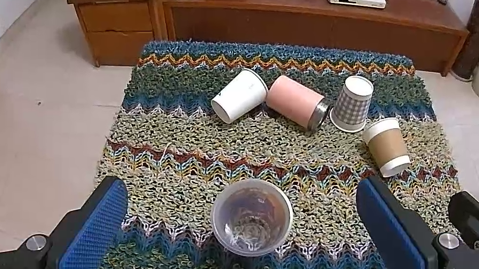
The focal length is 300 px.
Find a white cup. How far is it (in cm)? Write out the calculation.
Pixel: (239, 95)
Endpoints: (220, 118), (261, 78)
Apparent span = √((261 − 220)² + (118 − 78)²) = 57 px
Physical span ≈ 10.0 cm
Depth = focal length × physical span / apparent span = 300 × 10.0 / 57 = 52.6 cm
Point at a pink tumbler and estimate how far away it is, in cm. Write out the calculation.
Pixel: (296, 102)
Endpoints: (270, 86), (322, 118)
Apparent span = √((322 − 270)² + (118 − 86)²) = 61 px
Physical span ≈ 10.6 cm
Depth = focal length × physical span / apparent span = 300 × 10.6 / 61 = 52.1 cm
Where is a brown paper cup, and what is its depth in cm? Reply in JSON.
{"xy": [386, 147], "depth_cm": 43.9}
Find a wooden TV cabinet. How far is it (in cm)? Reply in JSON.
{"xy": [311, 25], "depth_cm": 144.9}
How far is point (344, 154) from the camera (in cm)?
49.5
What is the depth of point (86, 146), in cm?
125.4
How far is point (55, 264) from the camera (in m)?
0.06
